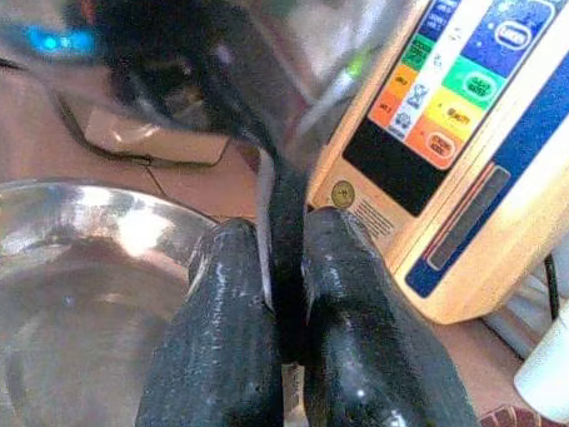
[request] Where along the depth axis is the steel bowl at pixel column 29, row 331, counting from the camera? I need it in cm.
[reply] 19.5 cm
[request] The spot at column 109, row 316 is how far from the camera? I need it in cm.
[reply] 21.7 cm
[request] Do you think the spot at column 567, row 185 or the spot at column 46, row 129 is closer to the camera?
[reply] the spot at column 567, row 185
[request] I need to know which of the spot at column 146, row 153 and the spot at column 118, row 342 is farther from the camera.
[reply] the spot at column 146, row 153
